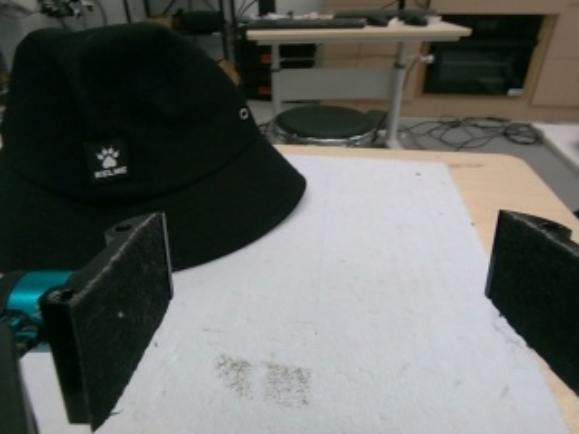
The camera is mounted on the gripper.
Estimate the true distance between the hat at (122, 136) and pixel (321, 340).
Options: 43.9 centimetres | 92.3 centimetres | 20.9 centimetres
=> 20.9 centimetres
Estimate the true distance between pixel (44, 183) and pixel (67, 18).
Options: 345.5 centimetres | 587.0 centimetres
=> 345.5 centimetres
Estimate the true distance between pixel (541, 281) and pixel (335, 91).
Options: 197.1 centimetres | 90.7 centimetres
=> 197.1 centimetres
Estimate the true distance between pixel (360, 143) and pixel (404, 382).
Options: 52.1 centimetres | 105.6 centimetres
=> 105.6 centimetres
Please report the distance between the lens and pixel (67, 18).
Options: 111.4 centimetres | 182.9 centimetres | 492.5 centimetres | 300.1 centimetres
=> 300.1 centimetres
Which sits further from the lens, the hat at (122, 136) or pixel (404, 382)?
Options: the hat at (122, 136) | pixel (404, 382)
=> the hat at (122, 136)
